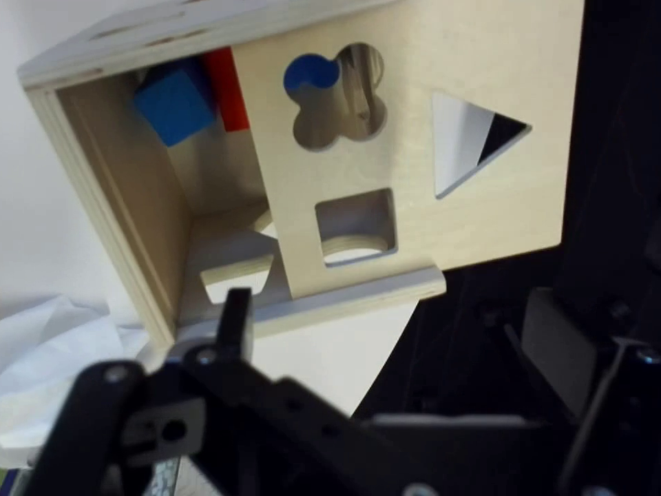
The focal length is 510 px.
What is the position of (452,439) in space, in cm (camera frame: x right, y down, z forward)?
(2.2, 3.5, 9.3)

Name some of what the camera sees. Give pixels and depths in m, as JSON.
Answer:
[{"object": "blue cube-like block", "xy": [175, 106], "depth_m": 0.239}, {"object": "shape sorter", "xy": [409, 165], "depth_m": 0.215}]

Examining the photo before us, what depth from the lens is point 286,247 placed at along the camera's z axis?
0.722 ft

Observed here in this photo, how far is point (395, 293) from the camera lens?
23.0 centimetres

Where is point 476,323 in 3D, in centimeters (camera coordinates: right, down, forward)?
(41.0, 21.3, 146.0)

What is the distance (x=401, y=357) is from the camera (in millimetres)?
1492

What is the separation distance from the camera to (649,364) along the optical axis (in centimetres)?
11.6

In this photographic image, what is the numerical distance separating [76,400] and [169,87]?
6.96 inches

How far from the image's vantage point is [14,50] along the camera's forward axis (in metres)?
0.282

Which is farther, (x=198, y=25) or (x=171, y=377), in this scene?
(x=198, y=25)

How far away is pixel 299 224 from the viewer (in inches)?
8.54

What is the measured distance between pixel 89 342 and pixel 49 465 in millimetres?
314

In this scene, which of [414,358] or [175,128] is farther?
[414,358]

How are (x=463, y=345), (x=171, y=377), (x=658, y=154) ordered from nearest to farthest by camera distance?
1. (x=171, y=377)
2. (x=658, y=154)
3. (x=463, y=345)

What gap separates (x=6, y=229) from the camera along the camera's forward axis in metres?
0.335

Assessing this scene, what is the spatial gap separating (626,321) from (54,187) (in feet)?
5.193

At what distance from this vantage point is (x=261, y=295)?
242mm

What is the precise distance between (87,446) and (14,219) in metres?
0.309
